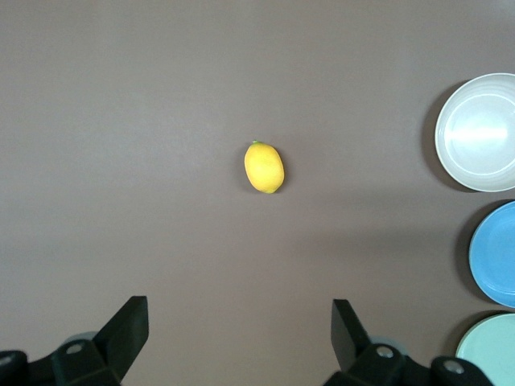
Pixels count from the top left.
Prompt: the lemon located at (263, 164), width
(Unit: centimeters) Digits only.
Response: 6.1

